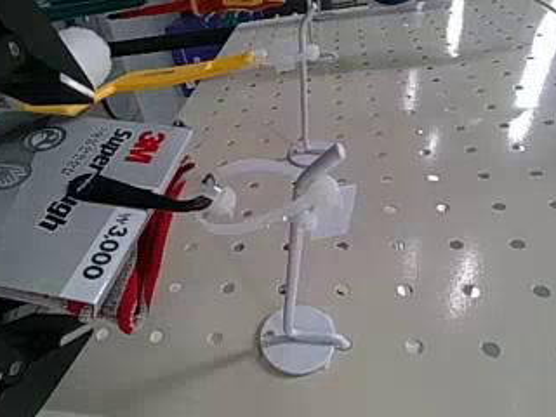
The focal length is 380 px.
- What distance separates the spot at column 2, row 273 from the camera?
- Approximately 9.1 cm.
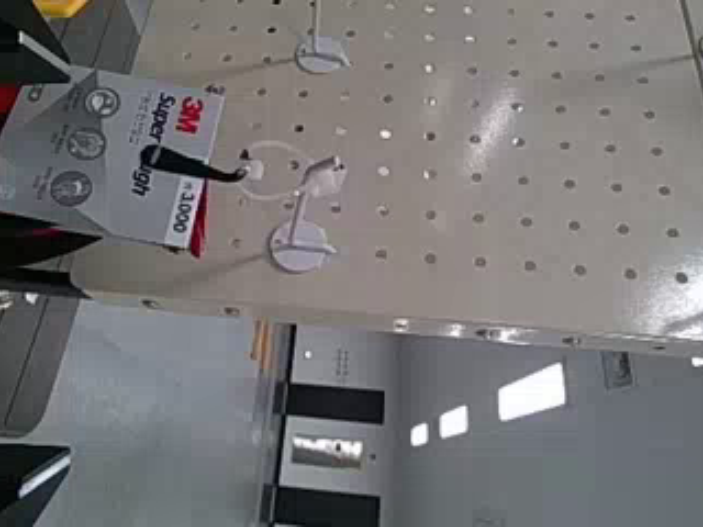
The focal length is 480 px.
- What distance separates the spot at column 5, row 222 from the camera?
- Approximately 18.0 cm.
